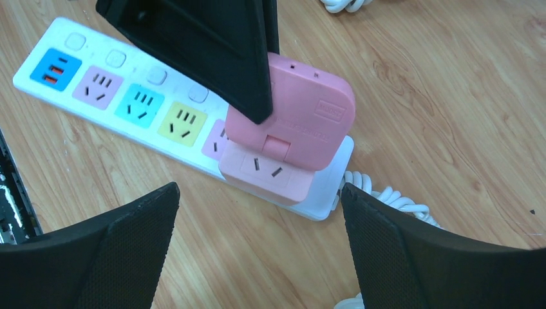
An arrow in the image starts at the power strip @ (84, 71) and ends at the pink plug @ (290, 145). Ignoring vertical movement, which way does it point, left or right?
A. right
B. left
A. right
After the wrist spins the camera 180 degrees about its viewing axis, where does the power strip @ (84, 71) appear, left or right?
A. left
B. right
B. right
